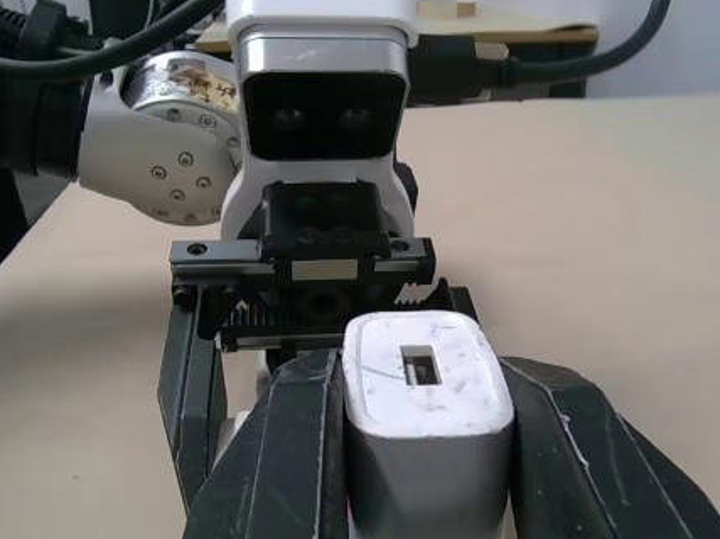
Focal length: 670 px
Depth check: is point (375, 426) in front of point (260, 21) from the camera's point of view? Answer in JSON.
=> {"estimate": true}
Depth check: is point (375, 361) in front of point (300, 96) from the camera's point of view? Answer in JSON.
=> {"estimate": true}
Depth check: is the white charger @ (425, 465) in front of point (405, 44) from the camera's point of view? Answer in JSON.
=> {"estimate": true}
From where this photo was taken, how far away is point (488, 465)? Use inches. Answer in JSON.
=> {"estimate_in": 3.2}
